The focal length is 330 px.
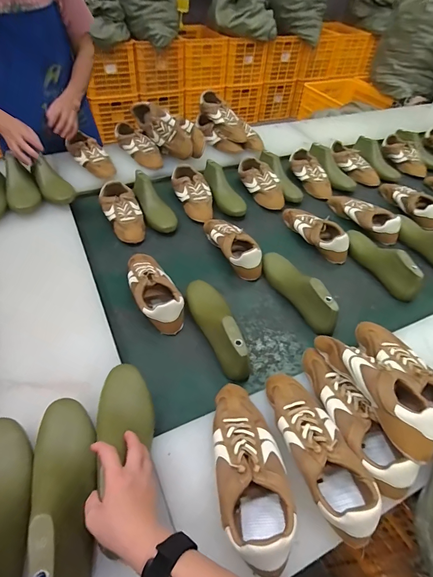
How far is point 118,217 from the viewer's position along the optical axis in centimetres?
96.6

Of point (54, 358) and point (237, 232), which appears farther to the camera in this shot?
point (237, 232)

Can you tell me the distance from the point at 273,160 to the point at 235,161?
0.186 m

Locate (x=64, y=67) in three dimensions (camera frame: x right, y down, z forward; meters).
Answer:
(-0.493, -0.716, 1.078)

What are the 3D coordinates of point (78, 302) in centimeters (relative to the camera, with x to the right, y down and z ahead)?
(-29.6, 3.0, 71.6)

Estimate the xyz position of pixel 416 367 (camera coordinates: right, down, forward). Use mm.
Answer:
(347, 137, 578)

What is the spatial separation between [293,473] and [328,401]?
0.129 metres

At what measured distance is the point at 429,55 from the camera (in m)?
1.834

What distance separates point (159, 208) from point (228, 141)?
44.9cm

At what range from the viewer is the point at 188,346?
73.5 centimetres

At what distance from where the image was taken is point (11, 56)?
38.16 inches

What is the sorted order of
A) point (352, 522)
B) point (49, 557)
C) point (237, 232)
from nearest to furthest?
1. point (49, 557)
2. point (352, 522)
3. point (237, 232)

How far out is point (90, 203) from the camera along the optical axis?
40.26 inches

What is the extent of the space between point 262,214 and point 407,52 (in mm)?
1632

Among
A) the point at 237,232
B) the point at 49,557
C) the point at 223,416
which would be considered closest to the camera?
the point at 49,557

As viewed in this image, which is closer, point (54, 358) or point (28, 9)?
point (54, 358)

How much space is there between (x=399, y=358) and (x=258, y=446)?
1.017ft

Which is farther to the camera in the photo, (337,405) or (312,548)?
(337,405)

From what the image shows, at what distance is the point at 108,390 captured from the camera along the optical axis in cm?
55.7

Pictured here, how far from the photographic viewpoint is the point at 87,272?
2.627ft

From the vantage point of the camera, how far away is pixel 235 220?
3.539ft

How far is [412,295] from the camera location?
0.832 meters

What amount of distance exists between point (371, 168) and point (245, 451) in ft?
3.865
